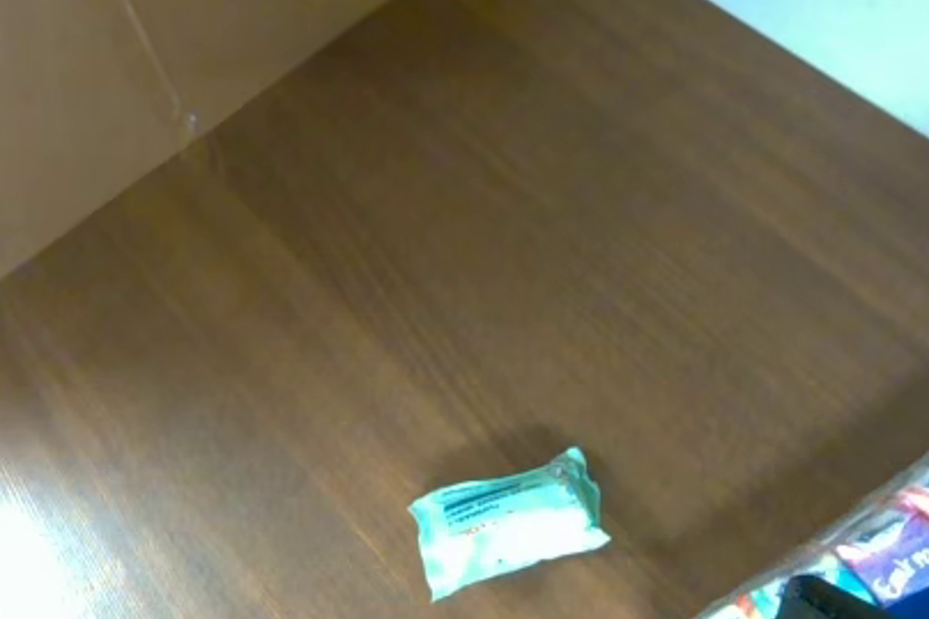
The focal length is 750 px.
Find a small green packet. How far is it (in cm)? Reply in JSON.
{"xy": [502, 525], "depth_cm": 45.0}
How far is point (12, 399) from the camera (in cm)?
56.7
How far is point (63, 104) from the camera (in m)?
0.54
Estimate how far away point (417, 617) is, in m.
0.47
